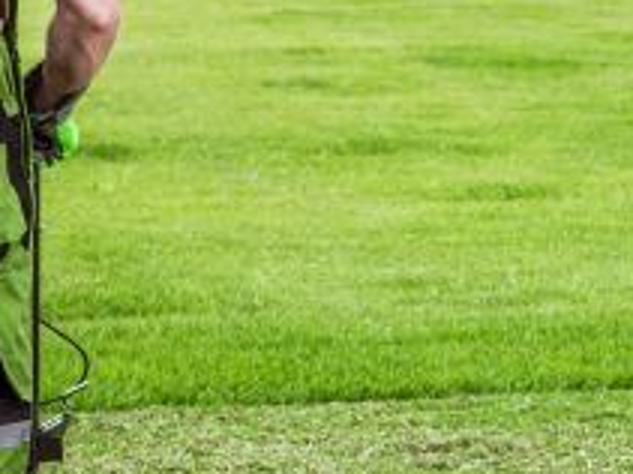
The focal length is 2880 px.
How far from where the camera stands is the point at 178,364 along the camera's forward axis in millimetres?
7901

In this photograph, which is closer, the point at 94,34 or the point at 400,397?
the point at 94,34

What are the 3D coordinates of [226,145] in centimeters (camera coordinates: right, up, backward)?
(-39, 39, -1240)

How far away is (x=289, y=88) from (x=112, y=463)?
24.9ft

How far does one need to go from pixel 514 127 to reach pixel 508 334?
4.58 metres

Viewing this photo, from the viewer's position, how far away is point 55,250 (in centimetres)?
983

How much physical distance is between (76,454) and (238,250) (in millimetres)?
3108

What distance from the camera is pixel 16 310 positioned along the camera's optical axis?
4128 millimetres

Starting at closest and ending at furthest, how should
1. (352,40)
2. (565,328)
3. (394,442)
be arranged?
1. (394,442)
2. (565,328)
3. (352,40)

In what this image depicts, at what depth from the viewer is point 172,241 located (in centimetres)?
1003

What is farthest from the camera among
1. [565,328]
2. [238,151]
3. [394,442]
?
[238,151]

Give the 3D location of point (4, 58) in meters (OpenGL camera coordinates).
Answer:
(-0.44, 0.25, -4.11)

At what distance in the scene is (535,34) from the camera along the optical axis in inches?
642

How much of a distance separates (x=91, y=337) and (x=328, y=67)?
22.2 feet

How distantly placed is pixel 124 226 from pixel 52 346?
2103mm

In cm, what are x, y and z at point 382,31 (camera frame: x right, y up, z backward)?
(38, 118, -1658)

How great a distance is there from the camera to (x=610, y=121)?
42.7 feet

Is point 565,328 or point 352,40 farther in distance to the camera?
point 352,40

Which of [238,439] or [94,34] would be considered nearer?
[94,34]

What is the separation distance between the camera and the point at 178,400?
7510 millimetres

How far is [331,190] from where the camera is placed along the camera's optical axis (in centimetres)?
1121

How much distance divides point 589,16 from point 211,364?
982 cm

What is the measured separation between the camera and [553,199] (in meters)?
10.9
